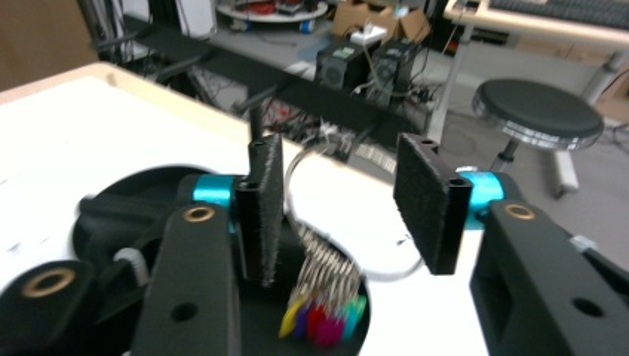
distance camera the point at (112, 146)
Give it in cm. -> 43.6 cm
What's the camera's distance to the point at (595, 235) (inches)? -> 48.9 in
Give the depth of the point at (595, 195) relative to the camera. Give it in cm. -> 141.7 cm
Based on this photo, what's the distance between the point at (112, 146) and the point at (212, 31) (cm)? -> 217.2 cm
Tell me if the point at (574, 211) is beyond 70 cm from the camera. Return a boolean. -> true
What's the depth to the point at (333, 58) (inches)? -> 58.6 in
